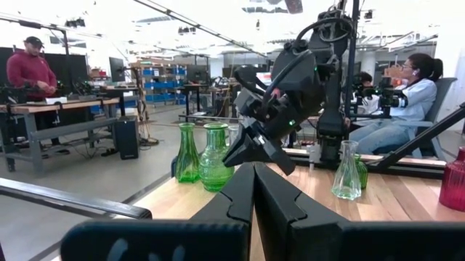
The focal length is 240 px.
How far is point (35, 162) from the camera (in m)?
2.82
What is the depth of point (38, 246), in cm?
165.4
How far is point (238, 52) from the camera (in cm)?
506.1
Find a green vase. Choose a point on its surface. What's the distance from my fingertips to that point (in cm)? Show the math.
Where the fingertips would meet: at (255, 173), depth ≈ 11.0 cm
Green vase: at (187, 163), depth ≈ 52.9 cm
Forward = object depth - fingertip depth = 52.9 - 11.0 = 41.9 cm
Right of the fingertips ≈ -11.4 cm
Down from the fingertips ≈ 5.0 cm
Total distance = √(forward² + right² + down²) = √(41.9² + (-11.4)² + 5.0²) = 43.7 cm
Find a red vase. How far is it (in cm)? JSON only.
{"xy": [453, 187], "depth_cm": 49.4}
